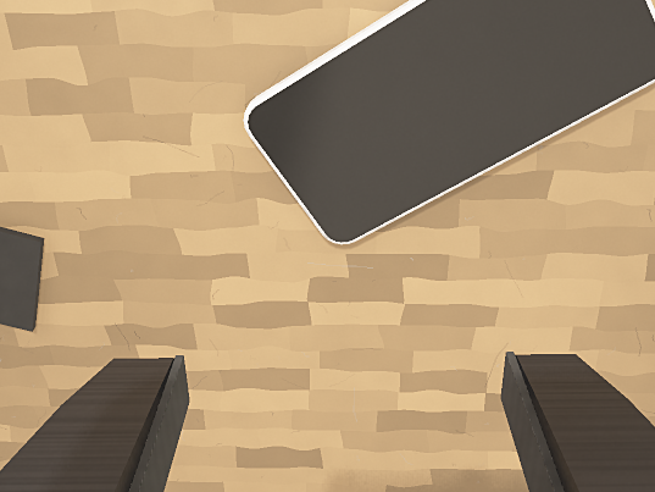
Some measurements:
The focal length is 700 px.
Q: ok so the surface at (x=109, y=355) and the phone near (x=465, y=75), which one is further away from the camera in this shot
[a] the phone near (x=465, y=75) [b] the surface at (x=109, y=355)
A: b
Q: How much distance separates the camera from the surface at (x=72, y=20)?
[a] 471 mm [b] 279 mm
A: b
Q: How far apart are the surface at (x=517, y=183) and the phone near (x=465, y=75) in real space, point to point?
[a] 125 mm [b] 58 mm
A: b
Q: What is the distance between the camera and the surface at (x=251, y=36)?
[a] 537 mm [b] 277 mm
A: b
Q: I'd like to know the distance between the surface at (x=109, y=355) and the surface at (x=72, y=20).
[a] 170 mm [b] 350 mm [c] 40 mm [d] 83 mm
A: a
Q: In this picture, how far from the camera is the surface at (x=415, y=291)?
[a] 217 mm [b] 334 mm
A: b
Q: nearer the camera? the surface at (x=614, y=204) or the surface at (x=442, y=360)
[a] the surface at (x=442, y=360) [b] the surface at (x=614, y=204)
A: b
